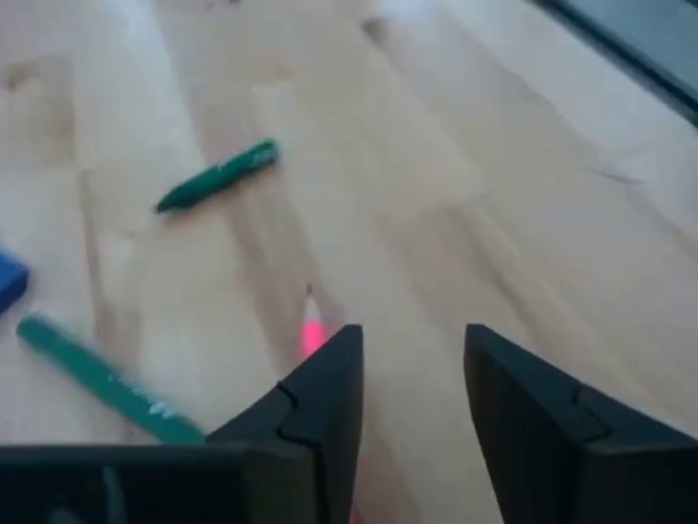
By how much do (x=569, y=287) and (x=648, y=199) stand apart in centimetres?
5.2

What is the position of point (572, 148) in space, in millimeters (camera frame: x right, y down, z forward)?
(87, -44, 179)

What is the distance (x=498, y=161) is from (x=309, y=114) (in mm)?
81

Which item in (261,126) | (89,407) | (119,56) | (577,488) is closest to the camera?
(577,488)

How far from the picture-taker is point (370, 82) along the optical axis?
21.3 centimetres

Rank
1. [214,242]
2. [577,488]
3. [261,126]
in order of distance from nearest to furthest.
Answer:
[577,488] → [214,242] → [261,126]

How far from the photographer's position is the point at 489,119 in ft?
0.632

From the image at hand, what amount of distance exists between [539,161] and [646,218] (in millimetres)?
42

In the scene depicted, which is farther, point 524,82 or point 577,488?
point 524,82

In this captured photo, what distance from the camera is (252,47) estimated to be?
238 millimetres

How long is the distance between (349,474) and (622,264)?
114 millimetres

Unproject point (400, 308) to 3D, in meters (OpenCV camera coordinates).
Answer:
(0.016, 0.014, 0.143)

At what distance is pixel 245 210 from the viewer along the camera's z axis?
0.172m

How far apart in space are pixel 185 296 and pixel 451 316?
8.3 cm

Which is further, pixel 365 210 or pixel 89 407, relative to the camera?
pixel 365 210

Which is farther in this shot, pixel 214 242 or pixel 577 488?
pixel 214 242

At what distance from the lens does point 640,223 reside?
15.5cm

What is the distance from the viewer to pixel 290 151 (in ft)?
0.620

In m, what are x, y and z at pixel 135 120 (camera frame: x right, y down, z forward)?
(-0.092, -0.061, 0.208)

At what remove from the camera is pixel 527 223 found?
159 mm

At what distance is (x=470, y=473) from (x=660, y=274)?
0.088 metres

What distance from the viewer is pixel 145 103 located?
0.215 m

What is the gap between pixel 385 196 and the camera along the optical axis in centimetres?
17.1
